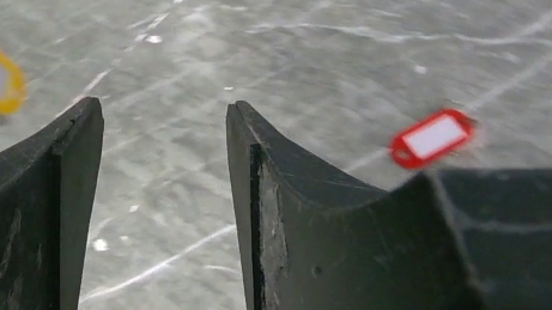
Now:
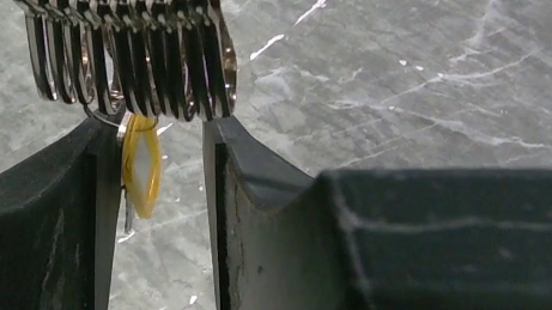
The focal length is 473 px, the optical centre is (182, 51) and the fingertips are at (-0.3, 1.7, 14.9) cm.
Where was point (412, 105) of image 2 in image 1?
[321, 19]
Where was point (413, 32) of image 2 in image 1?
out of view
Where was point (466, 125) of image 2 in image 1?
[370, 28]
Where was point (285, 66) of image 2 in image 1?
[207, 3]
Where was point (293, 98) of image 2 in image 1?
[215, 30]
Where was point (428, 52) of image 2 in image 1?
out of view
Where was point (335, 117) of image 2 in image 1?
[252, 41]
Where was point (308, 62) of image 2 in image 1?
out of view
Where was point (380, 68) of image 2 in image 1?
out of view
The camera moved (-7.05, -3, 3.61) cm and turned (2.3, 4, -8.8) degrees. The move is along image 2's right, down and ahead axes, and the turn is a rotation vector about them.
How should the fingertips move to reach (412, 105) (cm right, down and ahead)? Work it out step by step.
Same point in image 1: (321, 19)
Lens distortion: small
Corrected for the turn = (321, 19) rotated by (-2.3, -4, 8.8) degrees = (288, 57)
Shift in x = 288 − 412 = -124 px
Pixels from centre = 288 − 182 = 106 px
Depth = (focal length × move right − pixels from centre × move ahead) ÷ shift = (473 × (-7.05) − 106 × 3.61) ÷ (-124) = (-3334.65 − 382.66) ÷ (-124) = -3717.31 ÷ (-124) = 30.0 cm
Right of the camera ≈ 14.7 cm
Down from the camera ≈ 3.5 cm
From the fingertips = (right, down, depth) − fingertips = (14.7, 3.5, 30.0) − (-0.3, 1.7, 14.9) = (15.0, 1.8, 15.1) cm
Would the fingertips close on that exact spot? no
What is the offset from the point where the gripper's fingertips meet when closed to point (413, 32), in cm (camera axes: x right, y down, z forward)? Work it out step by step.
Same point in image 1: out of view, so can't triangulate
Depth ≈ 32.2 cm
Right of the camera ≈ 15.9 cm
Down from the camera ≈ -1.3 cm
From the fingertips = (right, down, depth) − fingertips = (15.9, -1.3, 32.2) − (-0.3, 1.7, 14.9) = (16.2, -3.0, 17.3) cm
Would the fingertips close on that exact spot? no
